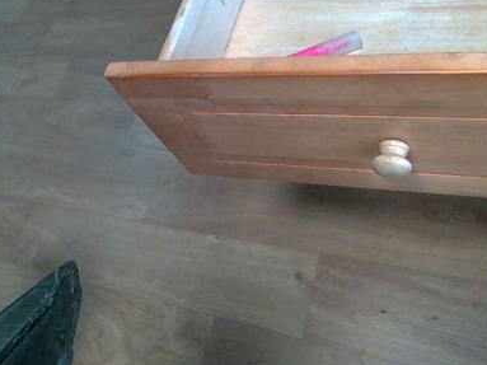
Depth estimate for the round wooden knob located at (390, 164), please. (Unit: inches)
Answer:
12.3 inches
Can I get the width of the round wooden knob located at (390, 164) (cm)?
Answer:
1.9 centimetres
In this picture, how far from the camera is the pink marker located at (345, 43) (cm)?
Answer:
40.8 centimetres
